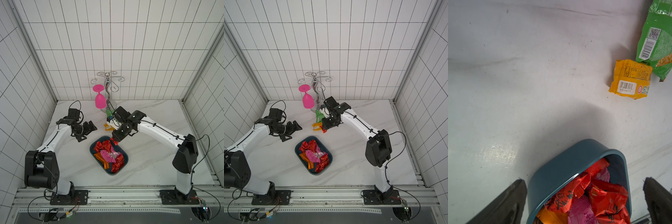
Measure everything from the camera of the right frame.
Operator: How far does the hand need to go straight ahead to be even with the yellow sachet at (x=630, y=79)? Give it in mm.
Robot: 144 millimeters
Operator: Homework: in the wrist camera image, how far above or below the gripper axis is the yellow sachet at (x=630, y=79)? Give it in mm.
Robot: Up: 39 millimeters
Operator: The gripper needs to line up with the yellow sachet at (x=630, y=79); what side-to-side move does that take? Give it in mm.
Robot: Right: 86 millimeters
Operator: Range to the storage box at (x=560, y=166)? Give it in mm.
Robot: 180 millimeters
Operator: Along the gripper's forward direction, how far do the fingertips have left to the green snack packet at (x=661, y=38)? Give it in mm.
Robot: 172 millimeters
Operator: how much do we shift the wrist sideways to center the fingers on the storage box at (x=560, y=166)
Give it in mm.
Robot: Left: 25 millimeters
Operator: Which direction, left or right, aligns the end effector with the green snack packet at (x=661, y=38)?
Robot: Right
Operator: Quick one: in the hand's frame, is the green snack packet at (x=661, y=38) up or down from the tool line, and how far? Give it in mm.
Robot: Up: 95 millimeters
